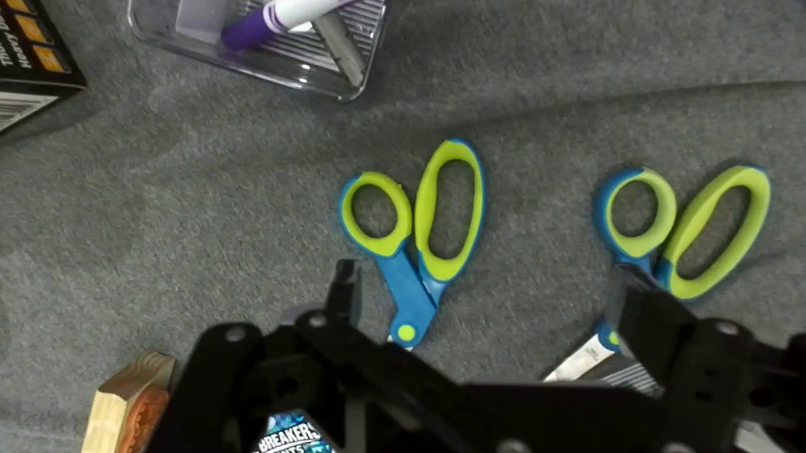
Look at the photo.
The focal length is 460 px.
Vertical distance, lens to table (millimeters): 265
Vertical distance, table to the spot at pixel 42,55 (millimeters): 24
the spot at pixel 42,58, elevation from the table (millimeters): 25
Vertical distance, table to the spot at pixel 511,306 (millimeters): 0
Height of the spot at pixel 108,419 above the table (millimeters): 52
